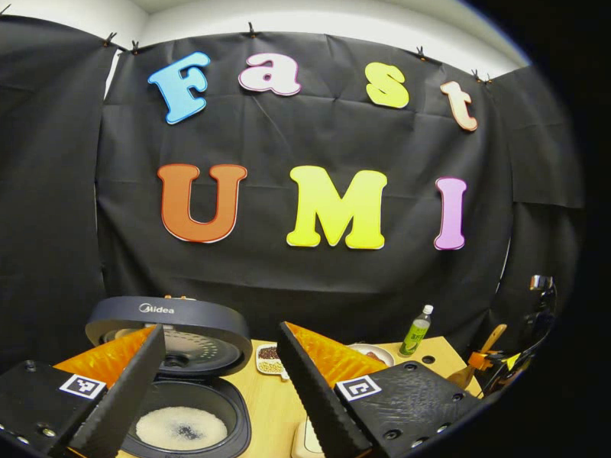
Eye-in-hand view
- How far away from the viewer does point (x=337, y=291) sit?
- Looking through the camera, point (x=337, y=291) is about 78.1 cm away.
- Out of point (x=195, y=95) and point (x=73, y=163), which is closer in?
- Between point (x=73, y=163) and point (x=195, y=95), the nearer to the camera turns out to be point (x=73, y=163).
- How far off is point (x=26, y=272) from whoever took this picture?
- The z-distance from the camera to point (x=26, y=272) is 33.9 cm.
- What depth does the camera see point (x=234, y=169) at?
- The camera sees point (x=234, y=169) at a depth of 74.2 cm.
